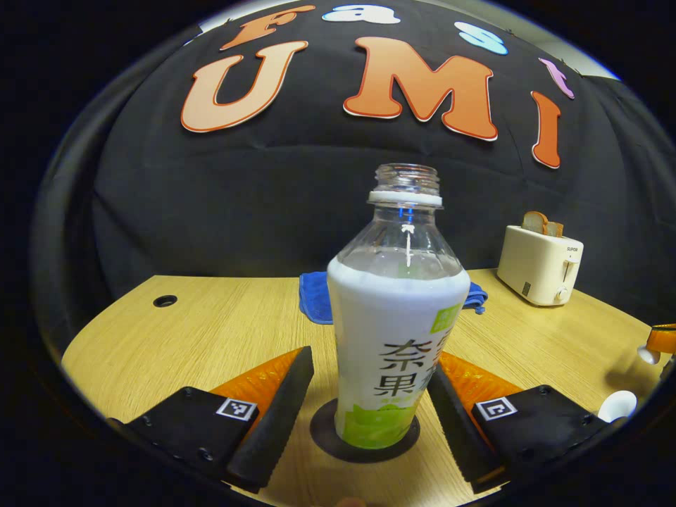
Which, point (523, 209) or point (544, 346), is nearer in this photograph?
point (544, 346)

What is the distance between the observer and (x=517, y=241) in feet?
1.310

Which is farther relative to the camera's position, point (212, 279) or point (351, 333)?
point (212, 279)

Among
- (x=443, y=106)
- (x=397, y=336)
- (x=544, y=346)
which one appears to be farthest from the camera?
(x=443, y=106)

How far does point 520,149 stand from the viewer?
0.353 m

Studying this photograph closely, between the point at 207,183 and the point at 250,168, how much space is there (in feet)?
0.339

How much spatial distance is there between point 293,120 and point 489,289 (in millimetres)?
586

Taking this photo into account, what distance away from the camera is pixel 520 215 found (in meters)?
0.438

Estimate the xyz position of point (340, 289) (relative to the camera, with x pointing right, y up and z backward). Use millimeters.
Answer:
(1, -15, -82)

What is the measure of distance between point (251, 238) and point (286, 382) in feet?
1.293

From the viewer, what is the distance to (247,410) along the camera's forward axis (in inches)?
2.57

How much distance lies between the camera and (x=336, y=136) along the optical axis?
37.6cm

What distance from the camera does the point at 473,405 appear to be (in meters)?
0.063

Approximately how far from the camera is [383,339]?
0.251ft

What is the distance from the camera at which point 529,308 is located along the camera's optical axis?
0.318 m

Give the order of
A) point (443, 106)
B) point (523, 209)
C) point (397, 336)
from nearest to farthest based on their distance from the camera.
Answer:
point (397, 336) → point (443, 106) → point (523, 209)

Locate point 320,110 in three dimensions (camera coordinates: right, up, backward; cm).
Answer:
(-4.5, 31.4, -35.5)

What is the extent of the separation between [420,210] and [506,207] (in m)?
0.529

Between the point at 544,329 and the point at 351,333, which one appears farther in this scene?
the point at 544,329

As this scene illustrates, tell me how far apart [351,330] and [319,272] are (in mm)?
388

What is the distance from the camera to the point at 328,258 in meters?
0.473

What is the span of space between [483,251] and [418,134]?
1.204 ft

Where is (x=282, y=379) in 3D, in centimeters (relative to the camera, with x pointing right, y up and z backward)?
(-3.2, -7.7, -10.2)
